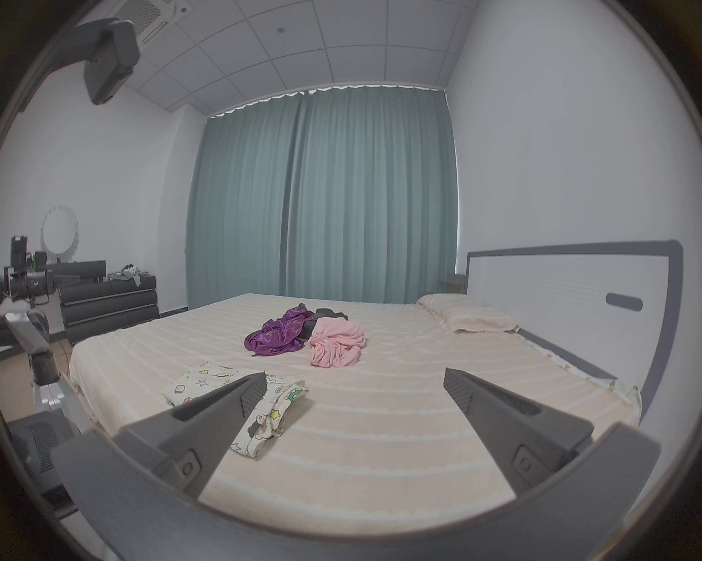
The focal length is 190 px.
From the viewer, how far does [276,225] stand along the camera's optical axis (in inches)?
74.59

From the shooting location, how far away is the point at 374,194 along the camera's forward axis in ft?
5.748

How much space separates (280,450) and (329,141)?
2.339 m

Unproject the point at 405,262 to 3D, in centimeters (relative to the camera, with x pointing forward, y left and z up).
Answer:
(180.0, -53.4, 18.0)

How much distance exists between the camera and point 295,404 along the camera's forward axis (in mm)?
381

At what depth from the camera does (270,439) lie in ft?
0.889

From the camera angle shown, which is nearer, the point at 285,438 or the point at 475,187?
the point at 285,438

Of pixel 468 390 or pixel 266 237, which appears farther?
pixel 266 237

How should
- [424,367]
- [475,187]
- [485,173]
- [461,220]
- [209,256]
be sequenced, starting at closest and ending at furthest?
[424,367], [485,173], [475,187], [461,220], [209,256]

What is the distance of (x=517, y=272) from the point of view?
0.840 metres

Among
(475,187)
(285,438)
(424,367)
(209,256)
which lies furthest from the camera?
(209,256)

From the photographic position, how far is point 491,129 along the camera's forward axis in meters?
0.949

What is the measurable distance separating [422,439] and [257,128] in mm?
2971

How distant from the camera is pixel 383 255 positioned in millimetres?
1809

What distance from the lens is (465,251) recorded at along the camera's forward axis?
1.538 metres

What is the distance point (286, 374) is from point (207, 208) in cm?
252.6

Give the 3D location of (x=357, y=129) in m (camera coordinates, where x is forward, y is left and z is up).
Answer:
(1.706, -0.070, 1.634)

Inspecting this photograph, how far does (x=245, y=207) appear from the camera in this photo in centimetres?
191.6

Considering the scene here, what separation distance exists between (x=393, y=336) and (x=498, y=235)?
998 millimetres

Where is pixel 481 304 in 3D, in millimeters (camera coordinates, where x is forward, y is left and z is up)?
(1066, -842, -147)

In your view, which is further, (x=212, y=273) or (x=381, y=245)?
(x=212, y=273)

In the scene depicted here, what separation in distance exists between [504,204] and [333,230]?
1.451 m

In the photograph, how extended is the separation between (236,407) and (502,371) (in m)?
0.717
